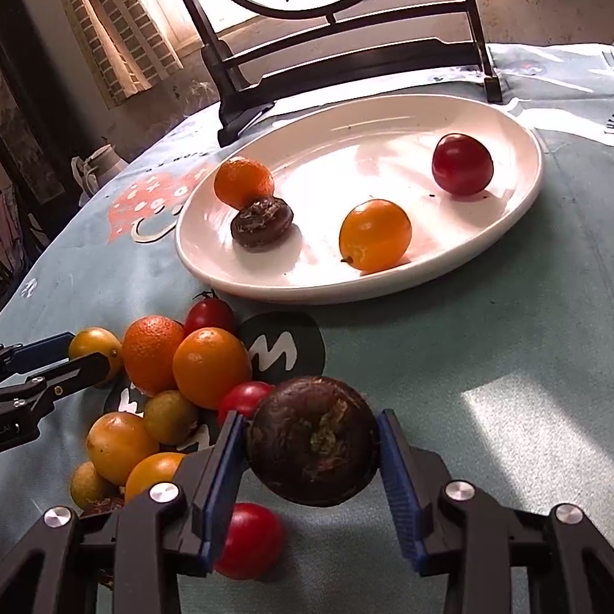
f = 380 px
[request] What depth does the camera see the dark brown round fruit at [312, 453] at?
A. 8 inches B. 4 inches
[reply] B
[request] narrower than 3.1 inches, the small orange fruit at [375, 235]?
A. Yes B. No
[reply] A
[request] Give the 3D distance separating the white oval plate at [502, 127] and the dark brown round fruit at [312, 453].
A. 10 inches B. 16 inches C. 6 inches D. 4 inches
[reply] A
